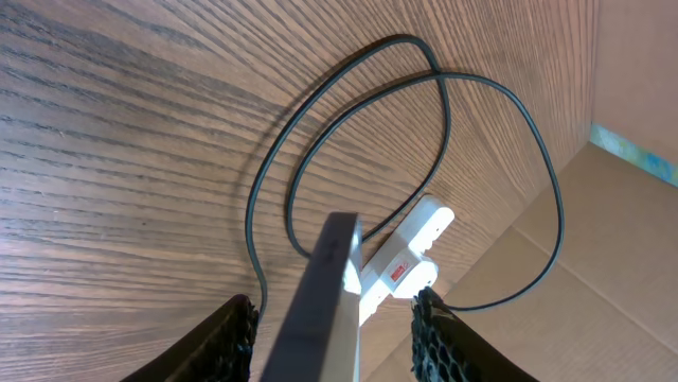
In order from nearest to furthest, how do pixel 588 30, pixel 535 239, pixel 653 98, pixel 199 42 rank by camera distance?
pixel 199 42, pixel 588 30, pixel 653 98, pixel 535 239

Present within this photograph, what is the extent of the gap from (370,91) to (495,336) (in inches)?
24.06

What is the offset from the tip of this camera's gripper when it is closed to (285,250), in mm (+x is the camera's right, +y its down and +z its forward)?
(-45, 16, 194)

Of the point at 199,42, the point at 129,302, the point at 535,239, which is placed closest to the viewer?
the point at 199,42

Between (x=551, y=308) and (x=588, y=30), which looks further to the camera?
(x=551, y=308)

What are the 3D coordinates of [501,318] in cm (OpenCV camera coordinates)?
(30.9, 24.4, 65.6)

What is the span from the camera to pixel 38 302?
18.4 cm

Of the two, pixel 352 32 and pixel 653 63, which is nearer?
pixel 352 32

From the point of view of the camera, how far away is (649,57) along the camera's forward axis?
14.61 inches

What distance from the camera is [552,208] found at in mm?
660

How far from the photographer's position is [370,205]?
32.5 cm

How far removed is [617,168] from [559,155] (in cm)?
12.1

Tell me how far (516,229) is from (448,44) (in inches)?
21.51

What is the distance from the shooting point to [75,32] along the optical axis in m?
0.13

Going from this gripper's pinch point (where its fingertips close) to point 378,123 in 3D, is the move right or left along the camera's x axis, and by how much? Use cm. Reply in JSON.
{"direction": "right", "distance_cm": 3.0}

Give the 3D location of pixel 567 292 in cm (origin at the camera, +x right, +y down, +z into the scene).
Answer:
(40.6, 18.1, 61.0)

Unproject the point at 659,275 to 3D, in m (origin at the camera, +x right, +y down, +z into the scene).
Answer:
(0.514, 0.135, 0.549)

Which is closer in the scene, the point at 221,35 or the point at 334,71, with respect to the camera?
the point at 221,35

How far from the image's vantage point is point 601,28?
14.94 inches

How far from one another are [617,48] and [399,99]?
32.1 centimetres

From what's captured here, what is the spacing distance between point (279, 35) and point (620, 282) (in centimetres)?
68.3

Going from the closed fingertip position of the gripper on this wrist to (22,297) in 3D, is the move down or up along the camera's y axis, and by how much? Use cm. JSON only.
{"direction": "down", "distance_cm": 2.1}

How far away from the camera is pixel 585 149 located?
0.65 metres

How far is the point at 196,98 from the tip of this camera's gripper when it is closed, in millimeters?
128

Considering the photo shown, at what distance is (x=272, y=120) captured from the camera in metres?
0.20

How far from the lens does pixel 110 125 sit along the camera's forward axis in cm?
15.2

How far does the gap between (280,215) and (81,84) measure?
14.8 cm
